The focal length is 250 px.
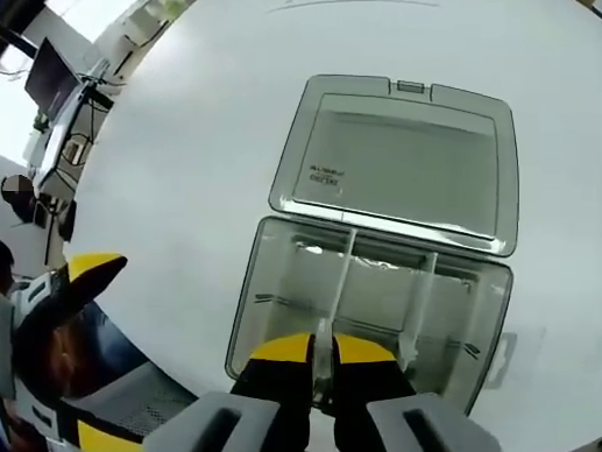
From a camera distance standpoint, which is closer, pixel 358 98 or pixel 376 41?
pixel 358 98

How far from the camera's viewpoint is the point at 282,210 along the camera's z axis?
16.2cm

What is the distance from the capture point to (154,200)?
0.277 m

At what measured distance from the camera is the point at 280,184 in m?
0.166

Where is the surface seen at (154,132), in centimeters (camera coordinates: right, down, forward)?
(-23.7, -14.9, 32.2)

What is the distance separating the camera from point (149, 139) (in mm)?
322

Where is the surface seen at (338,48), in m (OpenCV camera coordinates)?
(0.042, -0.215, 0.238)

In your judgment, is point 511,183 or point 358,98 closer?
point 511,183

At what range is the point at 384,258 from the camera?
0.172 meters

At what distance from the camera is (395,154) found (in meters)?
0.147

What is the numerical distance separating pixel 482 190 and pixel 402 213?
0.056 metres

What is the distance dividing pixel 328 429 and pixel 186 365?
0.156 metres

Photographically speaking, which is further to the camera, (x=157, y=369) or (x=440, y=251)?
(x=157, y=369)

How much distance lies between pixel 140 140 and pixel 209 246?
271mm

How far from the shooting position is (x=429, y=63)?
7.70 inches

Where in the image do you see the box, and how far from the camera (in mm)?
(372, 303), 168 mm

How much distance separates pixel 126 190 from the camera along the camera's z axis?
0.313 meters

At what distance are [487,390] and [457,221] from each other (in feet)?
0.470
